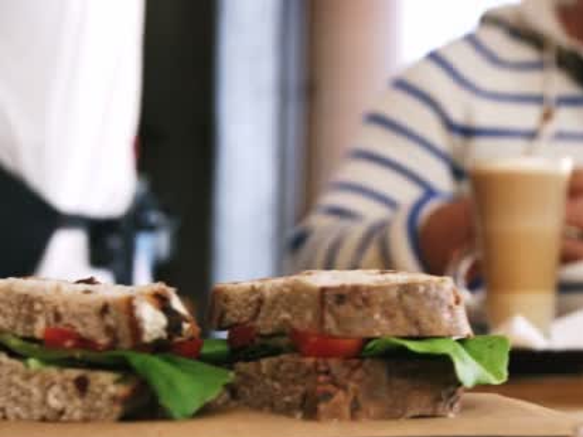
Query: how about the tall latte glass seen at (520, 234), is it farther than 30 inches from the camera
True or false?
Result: True.
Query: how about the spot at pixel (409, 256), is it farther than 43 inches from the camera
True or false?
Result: True.
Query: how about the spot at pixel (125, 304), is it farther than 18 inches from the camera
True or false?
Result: True.
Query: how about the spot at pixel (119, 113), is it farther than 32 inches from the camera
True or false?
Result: True.
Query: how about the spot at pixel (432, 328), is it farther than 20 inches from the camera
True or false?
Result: True.
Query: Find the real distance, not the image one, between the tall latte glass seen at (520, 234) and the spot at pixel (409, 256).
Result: Roughly 23.3 centimeters in a straight line.
